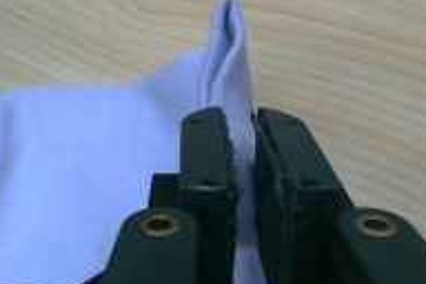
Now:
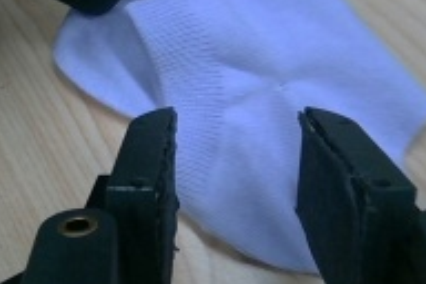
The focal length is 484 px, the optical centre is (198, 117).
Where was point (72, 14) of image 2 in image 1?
moved
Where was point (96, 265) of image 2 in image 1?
on the gripper
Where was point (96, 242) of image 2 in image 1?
on the gripper
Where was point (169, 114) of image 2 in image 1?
on the gripper
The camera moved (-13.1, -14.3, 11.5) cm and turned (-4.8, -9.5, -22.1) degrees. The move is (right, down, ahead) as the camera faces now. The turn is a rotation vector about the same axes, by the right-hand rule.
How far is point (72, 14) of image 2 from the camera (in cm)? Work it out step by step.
Same point in image 1: it moved, so can't triangulate
Depth ≈ 16.5 cm
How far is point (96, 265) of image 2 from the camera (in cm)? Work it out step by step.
Same point in image 1: it moves with the camera, so can't triangulate
Depth ≈ 6.1 cm
